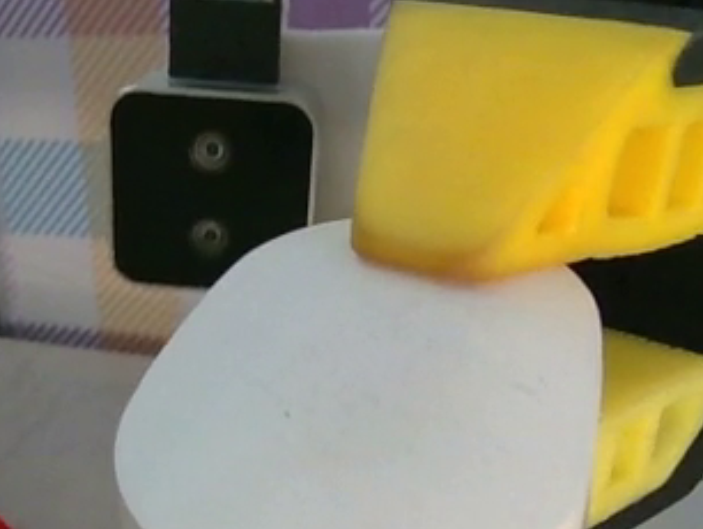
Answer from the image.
* **the spot at 299,169 depth value:** 7.0 inches
* **the spot at 541,26 depth value:** 3.8 inches
* **the spot at 479,307 depth value:** 3.4 inches
* **the spot at 485,249 depth value:** 3.5 inches
